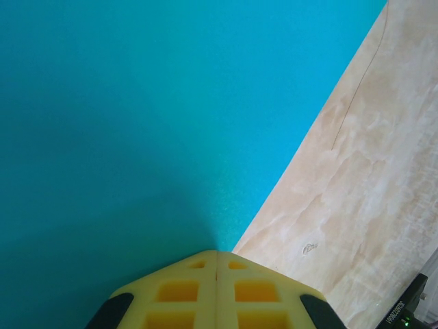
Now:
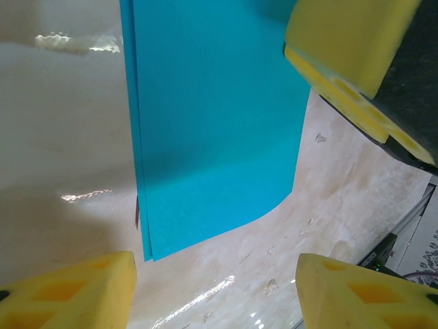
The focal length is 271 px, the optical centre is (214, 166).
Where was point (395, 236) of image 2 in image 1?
[426, 276]
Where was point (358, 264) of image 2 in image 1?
[383, 319]
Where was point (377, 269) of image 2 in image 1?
[406, 324]
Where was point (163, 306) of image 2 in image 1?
out of view
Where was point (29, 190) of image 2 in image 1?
out of view
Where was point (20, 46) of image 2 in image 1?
out of view
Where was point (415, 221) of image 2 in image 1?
out of view
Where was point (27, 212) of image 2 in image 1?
out of view
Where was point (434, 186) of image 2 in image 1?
out of view
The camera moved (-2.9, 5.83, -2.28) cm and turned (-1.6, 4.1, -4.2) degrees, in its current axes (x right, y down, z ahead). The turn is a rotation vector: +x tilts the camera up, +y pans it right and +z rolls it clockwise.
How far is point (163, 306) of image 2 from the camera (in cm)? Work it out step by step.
Same point in image 1: out of view, so can't triangulate
Estimated depth ~ 12.8 cm
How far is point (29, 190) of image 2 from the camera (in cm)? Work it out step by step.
Same point in image 1: out of view, so can't triangulate
Estimated depth ~ 7.4 cm
